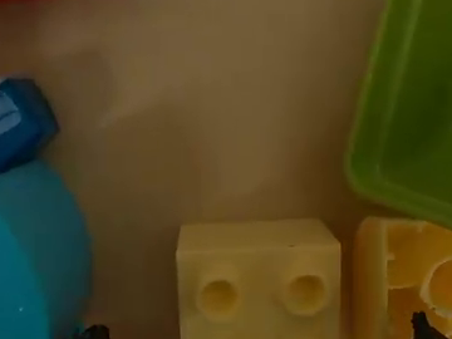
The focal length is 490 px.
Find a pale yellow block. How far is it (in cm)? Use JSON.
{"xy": [258, 281], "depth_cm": 9.8}
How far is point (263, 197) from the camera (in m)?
0.113
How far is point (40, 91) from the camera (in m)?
0.104
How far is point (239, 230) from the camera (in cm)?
10.9
